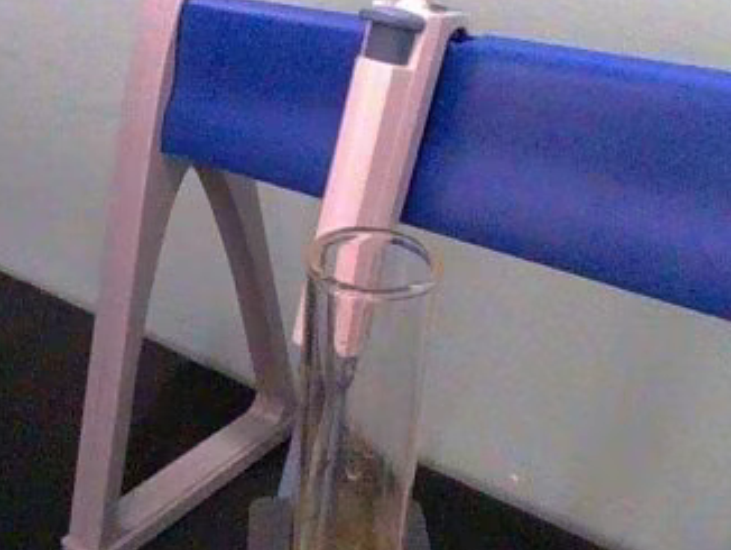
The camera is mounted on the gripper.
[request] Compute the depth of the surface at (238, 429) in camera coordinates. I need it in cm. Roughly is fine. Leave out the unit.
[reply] 52
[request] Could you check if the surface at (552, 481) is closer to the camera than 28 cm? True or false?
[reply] False.
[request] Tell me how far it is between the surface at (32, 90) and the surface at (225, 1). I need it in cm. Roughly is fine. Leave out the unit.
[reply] 32
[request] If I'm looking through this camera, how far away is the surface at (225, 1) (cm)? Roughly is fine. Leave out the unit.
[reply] 35
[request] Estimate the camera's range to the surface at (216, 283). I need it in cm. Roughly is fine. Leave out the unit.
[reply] 58
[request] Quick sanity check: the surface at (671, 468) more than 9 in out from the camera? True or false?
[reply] True.
